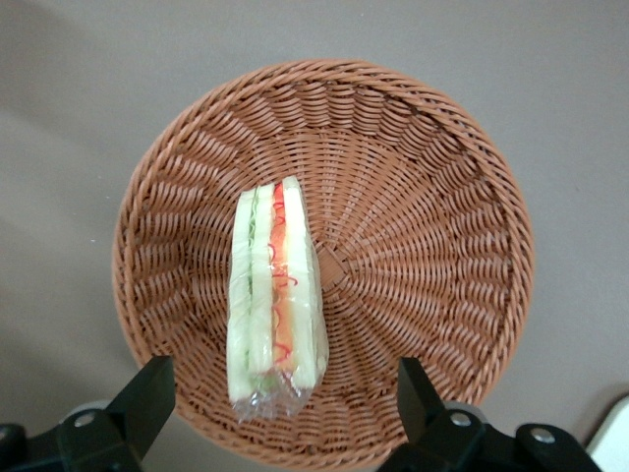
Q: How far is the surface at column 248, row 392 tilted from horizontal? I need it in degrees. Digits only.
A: 15
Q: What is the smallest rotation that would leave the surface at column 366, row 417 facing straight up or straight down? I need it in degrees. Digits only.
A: 57
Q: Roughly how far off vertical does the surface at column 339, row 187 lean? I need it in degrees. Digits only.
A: 87
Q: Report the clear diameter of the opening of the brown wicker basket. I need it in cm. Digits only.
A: 27
